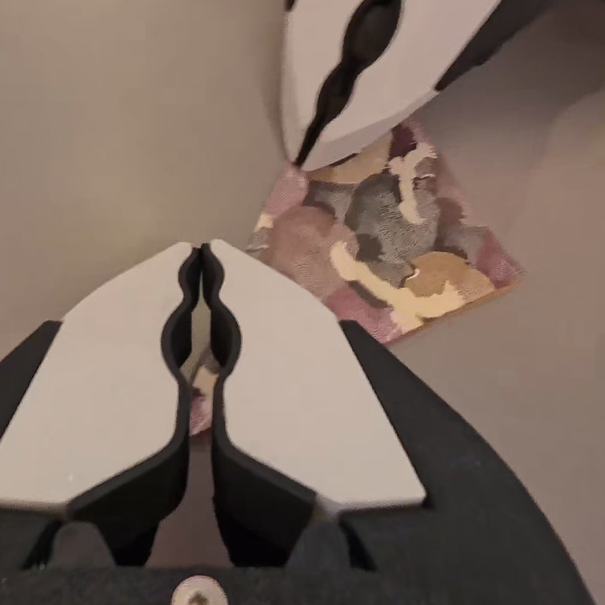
camera to the surface at (195, 510) distance pls
(A) 16.7 centimetres
(B) 27.2 centimetres
A
the depth at the patterned paper seen at (392, 255)?
(A) 5.2 centimetres
(B) 20.4 centimetres
(C) 8.3 centimetres
(D) 13.0 centimetres
B
How far into the scene is the surface at (558, 441), counting from the camera?
(A) 11.4 centimetres
(B) 19.9 centimetres
B
